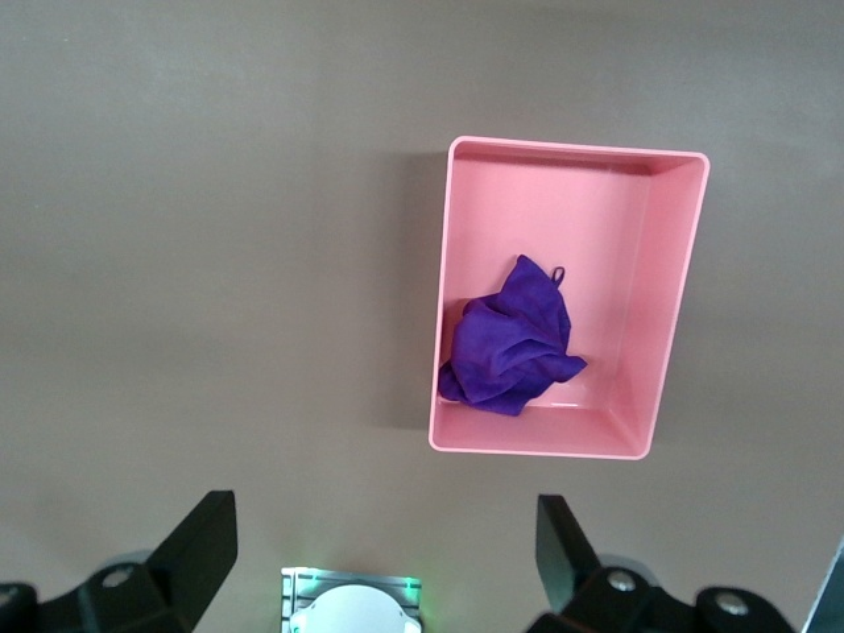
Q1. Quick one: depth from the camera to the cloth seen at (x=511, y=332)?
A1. 55.4 centimeters

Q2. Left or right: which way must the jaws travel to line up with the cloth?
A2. right

